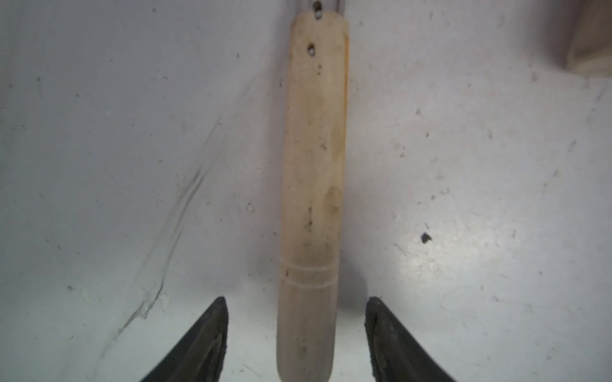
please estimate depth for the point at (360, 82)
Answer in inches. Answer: Its depth is about 3.3 in.
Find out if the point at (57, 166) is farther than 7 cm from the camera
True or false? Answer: true
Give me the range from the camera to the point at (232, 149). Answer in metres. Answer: That's 0.098 m.
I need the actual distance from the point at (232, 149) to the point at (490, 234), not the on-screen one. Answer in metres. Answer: Just about 0.113 m.
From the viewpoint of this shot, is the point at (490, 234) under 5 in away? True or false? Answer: true
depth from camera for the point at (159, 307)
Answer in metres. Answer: Looks like 0.123 m.
